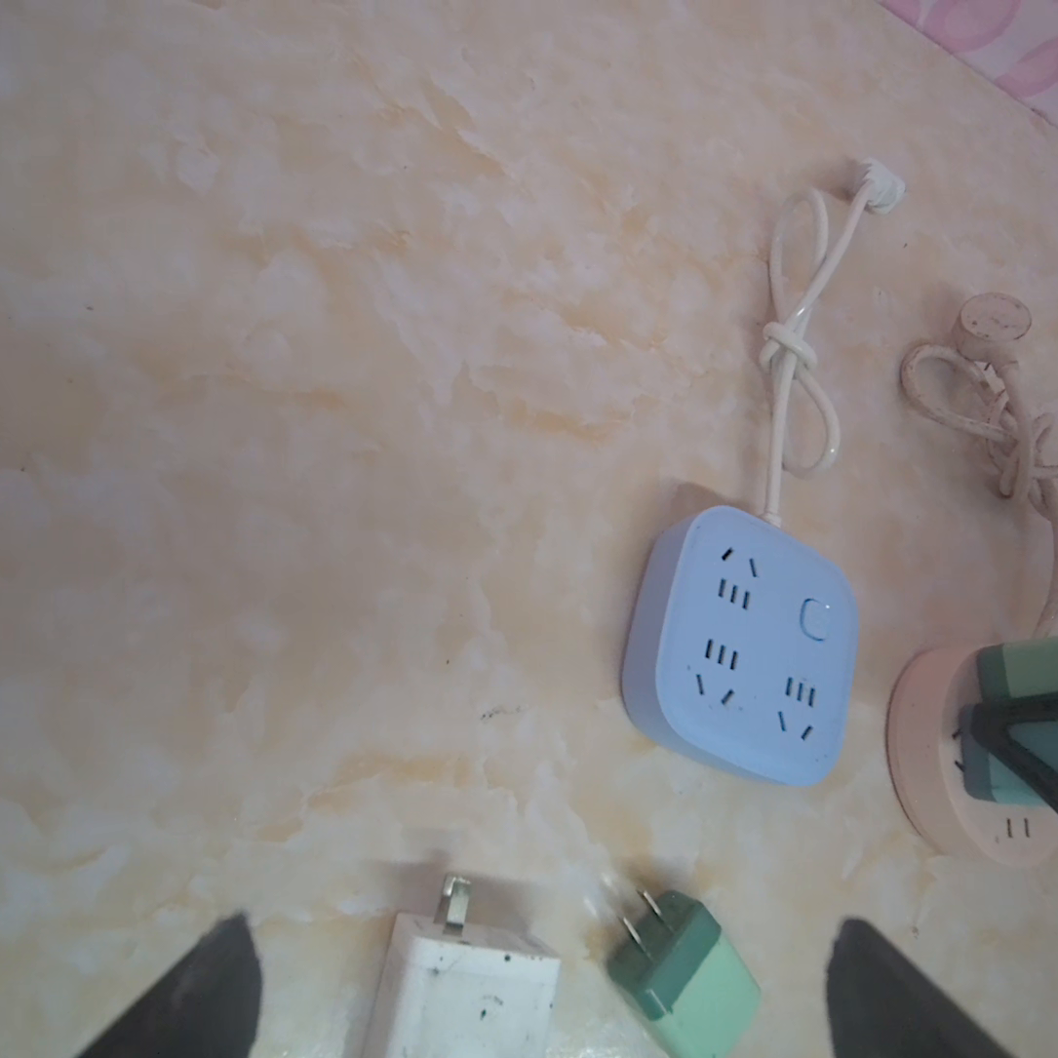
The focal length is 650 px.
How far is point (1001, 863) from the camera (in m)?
0.31
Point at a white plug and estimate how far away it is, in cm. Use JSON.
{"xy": [455, 1035], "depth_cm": 20.1}
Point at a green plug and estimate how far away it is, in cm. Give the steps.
Pixel: (685, 988)
Endpoints: (639, 1014), (732, 947)
Size in the image = sqrt((732 - 639)^2 + (1014 - 947)^2) = 115 px
Real size ≈ 4.2 cm
Distance from the camera = focal length * real size / size in the image = 650 * 4.2 / 115 = 23.7 cm
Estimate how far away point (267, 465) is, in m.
0.24
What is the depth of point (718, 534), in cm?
27.4
